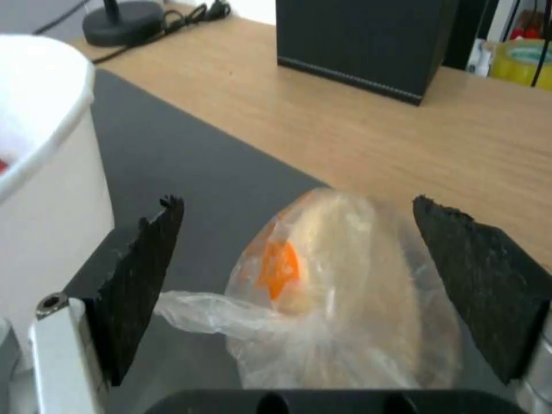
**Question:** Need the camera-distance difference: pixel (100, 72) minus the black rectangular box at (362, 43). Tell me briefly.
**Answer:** About 9.6 centimetres further away.

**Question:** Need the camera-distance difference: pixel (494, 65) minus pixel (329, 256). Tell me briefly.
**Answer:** About 44.0 centimetres further away.

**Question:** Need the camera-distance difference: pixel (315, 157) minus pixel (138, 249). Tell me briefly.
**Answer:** About 17.4 centimetres further away.

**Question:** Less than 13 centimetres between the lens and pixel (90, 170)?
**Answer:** No.

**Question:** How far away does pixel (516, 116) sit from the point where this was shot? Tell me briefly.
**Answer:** Estimated at 29.4 centimetres.

